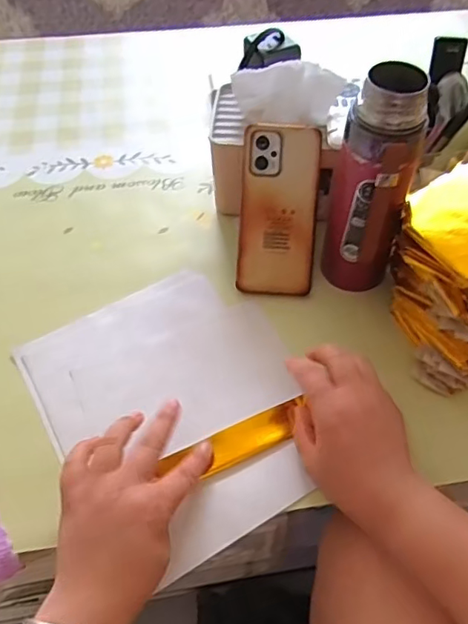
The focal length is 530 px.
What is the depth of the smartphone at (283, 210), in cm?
52.9
